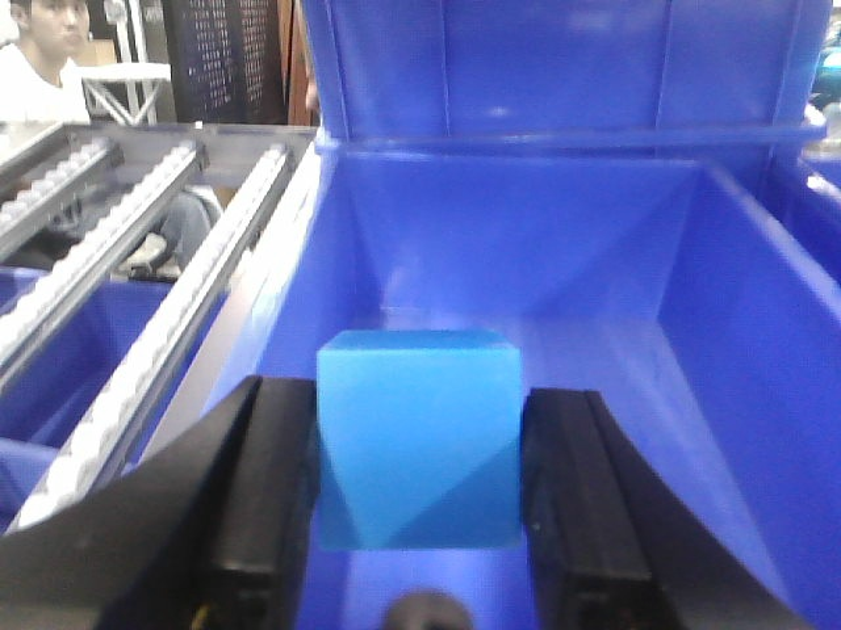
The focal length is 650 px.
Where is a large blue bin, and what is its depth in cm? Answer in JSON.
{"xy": [736, 330], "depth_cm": 48.8}
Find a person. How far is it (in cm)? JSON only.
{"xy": [47, 59], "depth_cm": 175.1}
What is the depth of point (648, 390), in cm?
56.0
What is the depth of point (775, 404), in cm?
42.9
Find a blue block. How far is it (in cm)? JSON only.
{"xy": [418, 440], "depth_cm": 11.0}
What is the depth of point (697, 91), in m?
0.569
